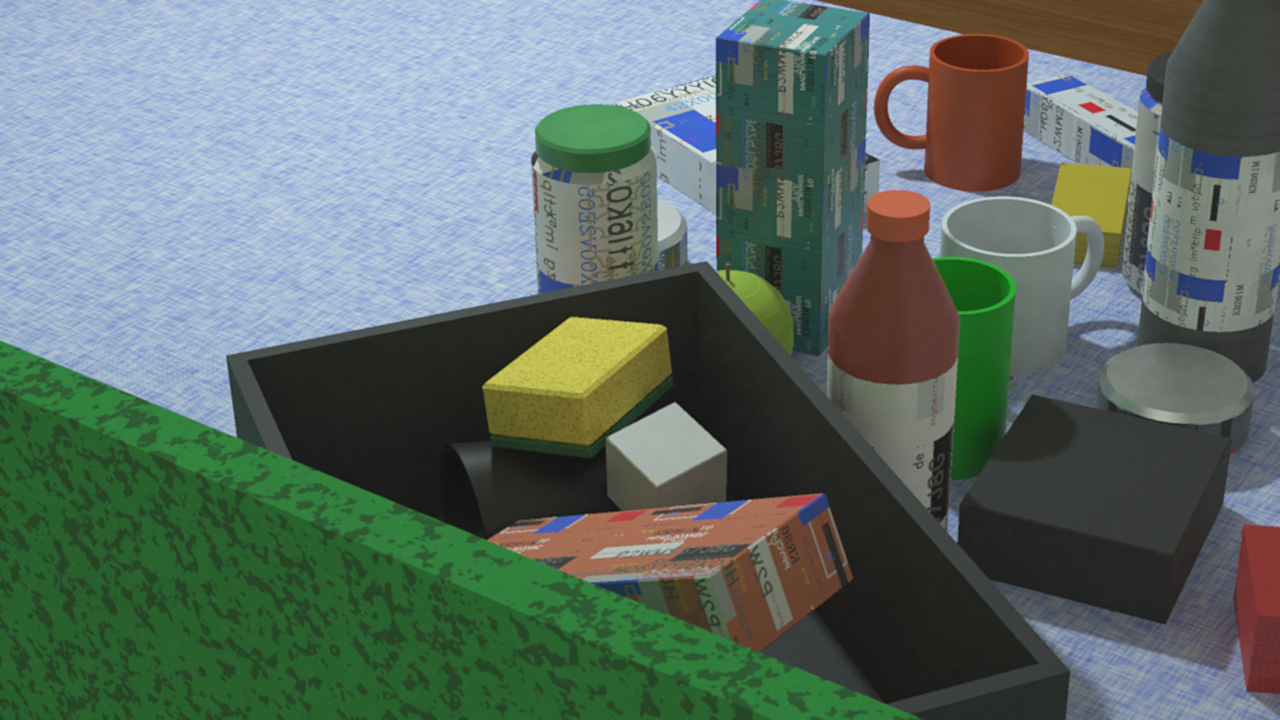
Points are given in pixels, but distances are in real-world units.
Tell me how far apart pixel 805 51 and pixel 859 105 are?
0.078 metres

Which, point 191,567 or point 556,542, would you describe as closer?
point 191,567

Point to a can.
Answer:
(1179, 389)

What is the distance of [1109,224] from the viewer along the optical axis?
1.419m

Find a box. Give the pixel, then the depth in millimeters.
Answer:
(793, 153), 1272 millimeters

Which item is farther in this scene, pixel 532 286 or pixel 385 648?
pixel 532 286

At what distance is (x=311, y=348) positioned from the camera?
1.112m

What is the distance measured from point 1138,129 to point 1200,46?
0.146 m

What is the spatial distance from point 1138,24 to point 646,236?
3.015m

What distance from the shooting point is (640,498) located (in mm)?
1053

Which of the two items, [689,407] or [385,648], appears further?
[689,407]

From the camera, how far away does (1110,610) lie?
110.7cm

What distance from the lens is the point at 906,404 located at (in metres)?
1.072

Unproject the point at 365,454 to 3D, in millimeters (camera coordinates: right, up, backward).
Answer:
(-143, -49, -1153)

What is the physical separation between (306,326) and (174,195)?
22.4 cm

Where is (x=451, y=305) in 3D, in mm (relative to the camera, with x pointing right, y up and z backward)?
(-119, 34, -1397)

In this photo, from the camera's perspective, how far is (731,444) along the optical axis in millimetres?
1178

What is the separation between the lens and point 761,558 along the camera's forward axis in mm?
901

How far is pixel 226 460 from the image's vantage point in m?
0.629
